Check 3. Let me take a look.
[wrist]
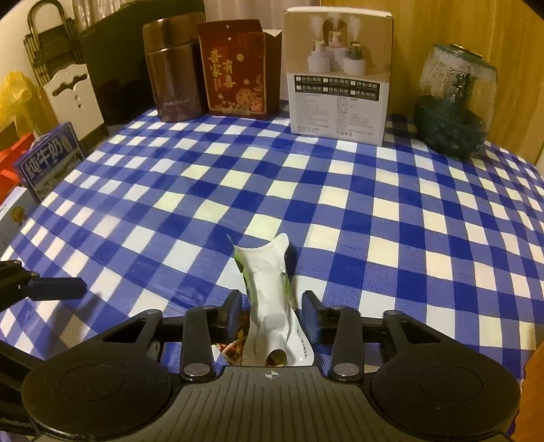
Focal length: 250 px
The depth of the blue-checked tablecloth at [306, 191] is 25.6 centimetres.
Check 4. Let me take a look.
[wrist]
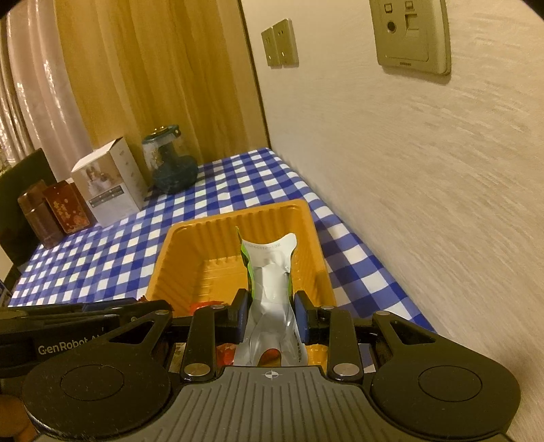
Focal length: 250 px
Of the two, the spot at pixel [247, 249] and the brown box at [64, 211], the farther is the brown box at [64, 211].
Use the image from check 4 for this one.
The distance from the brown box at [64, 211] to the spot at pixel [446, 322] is 85.2 centimetres.
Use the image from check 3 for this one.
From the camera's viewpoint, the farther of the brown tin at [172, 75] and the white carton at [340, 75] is the brown tin.
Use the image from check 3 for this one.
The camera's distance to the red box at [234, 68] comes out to 31.9 centimetres.
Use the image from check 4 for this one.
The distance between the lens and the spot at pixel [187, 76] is 55.4 centimetres.
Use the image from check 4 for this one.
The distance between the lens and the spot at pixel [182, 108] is 60.1 centimetres.
